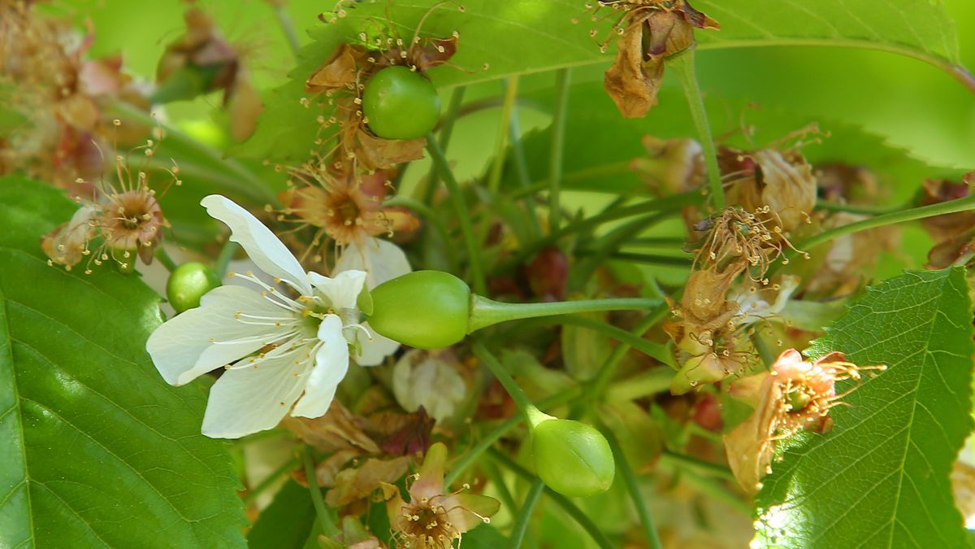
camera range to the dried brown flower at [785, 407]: 148 mm
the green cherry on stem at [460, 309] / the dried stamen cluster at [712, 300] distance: 26 mm
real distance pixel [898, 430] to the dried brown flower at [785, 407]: 12 mm
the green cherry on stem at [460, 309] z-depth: 149 mm
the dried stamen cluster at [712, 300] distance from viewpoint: 151 mm
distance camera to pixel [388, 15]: 157 mm
